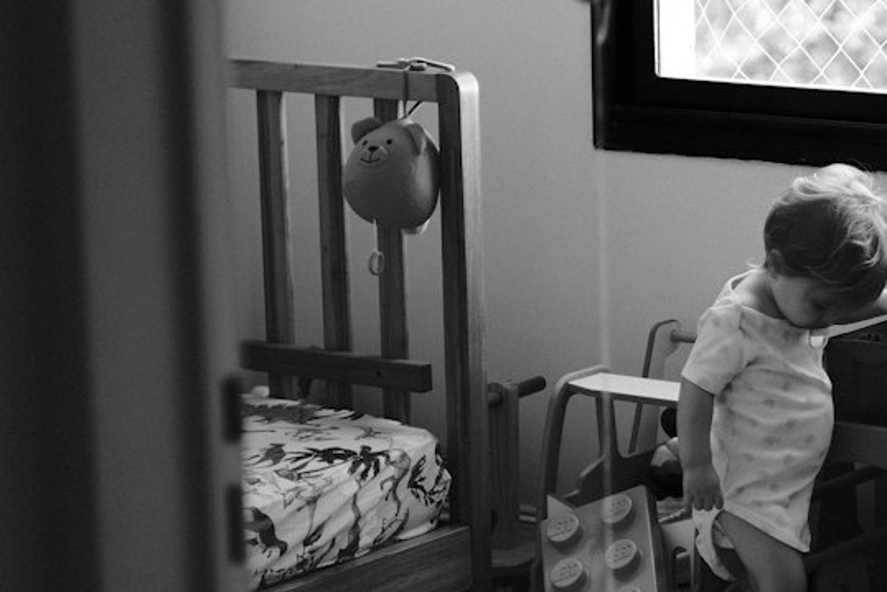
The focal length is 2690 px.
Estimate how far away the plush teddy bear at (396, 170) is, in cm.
372.7
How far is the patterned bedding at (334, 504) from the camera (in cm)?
365.4
